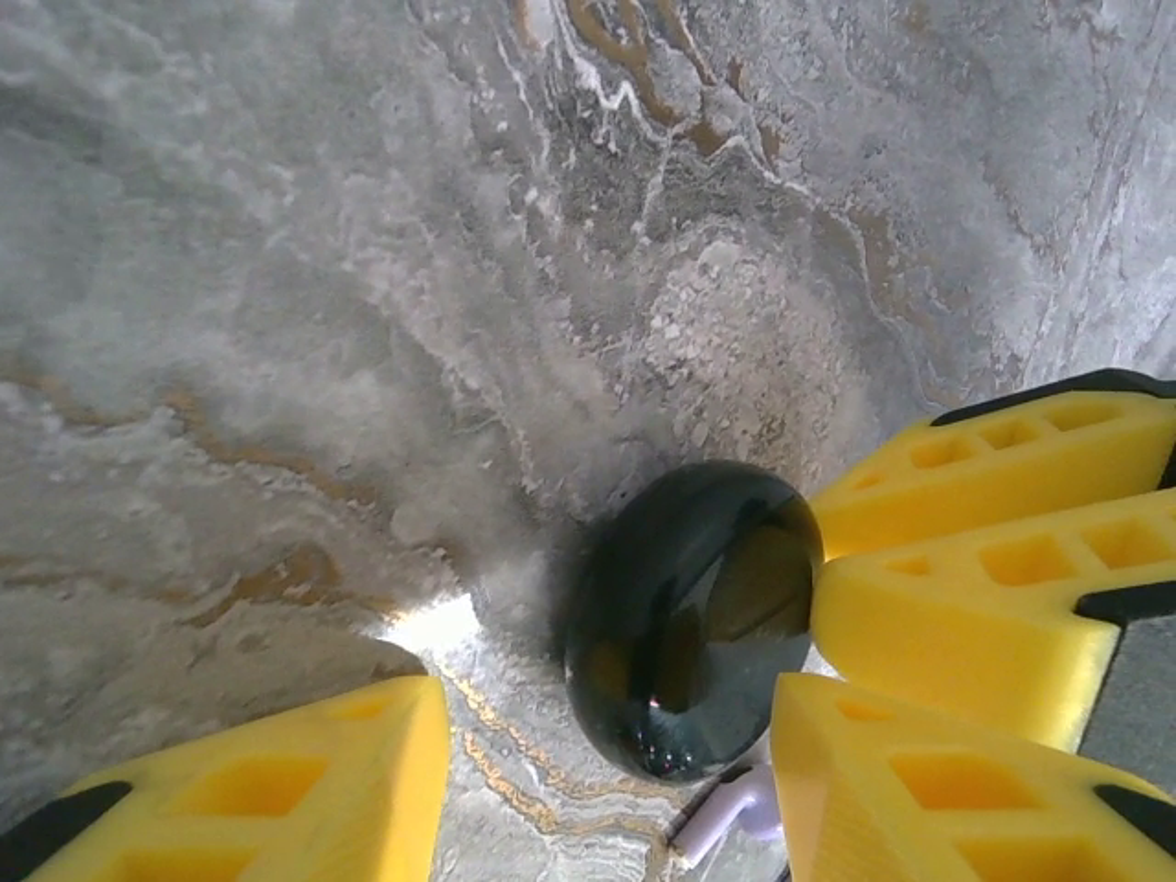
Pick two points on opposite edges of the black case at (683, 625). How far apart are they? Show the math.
Actual size ≈ 4.6 cm
Edges: (608, 760), (769, 473)
Size in the image = √((769 - 608)² + (760 - 473)²) = 329 px
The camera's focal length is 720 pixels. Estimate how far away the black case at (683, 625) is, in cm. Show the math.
Depth = focal length × actual size / size in the image = 720 × 4.6 / 329 = 10.1 cm
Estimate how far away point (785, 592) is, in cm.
10.6
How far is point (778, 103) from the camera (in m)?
0.11
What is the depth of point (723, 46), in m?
0.10
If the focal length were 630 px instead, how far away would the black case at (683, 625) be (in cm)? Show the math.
Depth = focal length × actual size / size in the image = 630 × 4.6 / 329 = 8.8 cm
